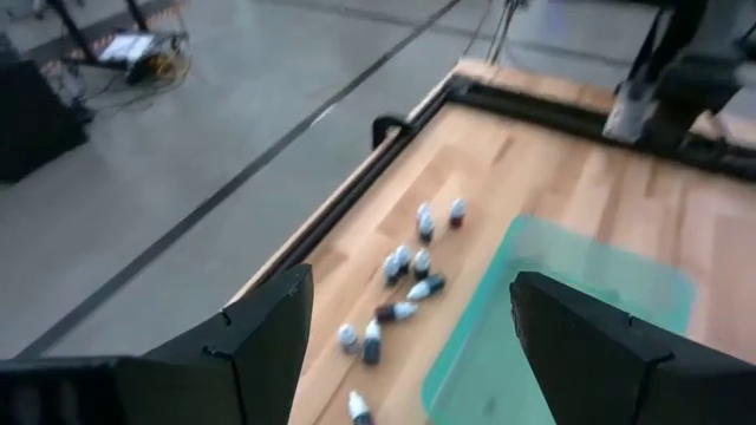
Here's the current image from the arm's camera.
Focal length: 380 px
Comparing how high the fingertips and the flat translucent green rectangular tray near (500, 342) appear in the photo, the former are higher.
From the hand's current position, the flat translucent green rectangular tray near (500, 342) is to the right.
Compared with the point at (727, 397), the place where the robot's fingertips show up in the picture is higher.
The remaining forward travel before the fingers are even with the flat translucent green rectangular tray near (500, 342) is 0.25 meters.
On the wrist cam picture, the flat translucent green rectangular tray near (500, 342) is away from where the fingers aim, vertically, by 0.22 meters down.
